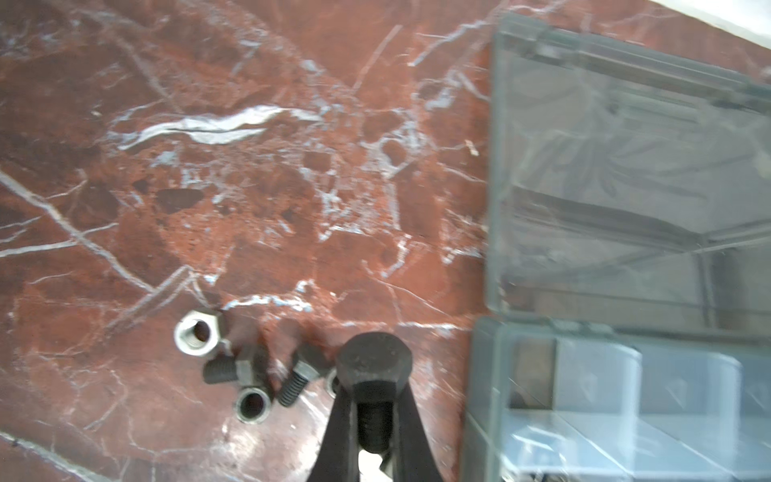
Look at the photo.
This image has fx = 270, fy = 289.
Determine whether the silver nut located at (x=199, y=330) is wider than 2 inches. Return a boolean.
False
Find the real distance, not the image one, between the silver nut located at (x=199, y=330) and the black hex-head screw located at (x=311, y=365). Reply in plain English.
Measured in 3D, the distance from the silver nut located at (x=199, y=330) to the black hex-head screw located at (x=311, y=365) is 3.0 inches.
